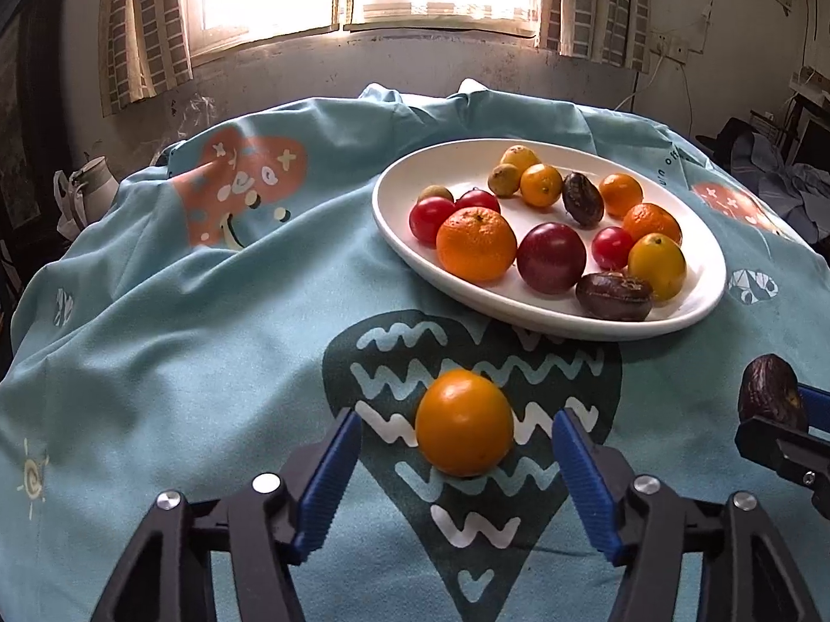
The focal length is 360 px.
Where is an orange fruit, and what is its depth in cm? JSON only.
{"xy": [465, 422], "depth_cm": 12.1}
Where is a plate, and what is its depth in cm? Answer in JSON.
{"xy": [705, 293], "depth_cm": 17.9}
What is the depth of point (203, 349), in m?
0.162
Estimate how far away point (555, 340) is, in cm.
18.2
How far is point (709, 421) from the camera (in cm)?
14.8
